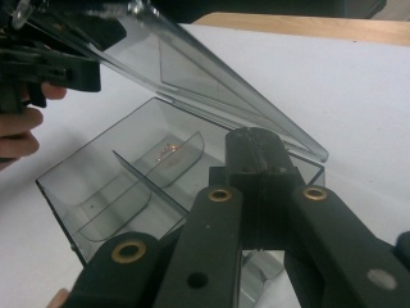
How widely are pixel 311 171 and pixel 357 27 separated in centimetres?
33.2

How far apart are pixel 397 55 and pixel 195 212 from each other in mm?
302

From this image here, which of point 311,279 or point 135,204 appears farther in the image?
point 135,204

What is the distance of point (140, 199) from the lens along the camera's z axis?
0.767 ft

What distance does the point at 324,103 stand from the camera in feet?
0.821

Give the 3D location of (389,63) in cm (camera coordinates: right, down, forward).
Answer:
(18.4, -9.1, 26.1)

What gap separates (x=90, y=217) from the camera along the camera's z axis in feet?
0.812

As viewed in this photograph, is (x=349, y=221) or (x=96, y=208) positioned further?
(x=96, y=208)

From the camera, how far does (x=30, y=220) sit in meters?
0.272

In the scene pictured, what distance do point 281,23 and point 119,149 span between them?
1.175ft

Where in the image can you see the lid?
(171, 66)

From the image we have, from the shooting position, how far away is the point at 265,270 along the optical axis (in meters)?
0.144

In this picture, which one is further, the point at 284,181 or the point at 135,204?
the point at 135,204

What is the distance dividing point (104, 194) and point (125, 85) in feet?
0.721

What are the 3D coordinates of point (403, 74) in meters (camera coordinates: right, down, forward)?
(0.184, -0.074, 0.242)

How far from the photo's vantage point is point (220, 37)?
1.461 feet

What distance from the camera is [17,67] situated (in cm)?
21.3

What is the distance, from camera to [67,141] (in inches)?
14.13
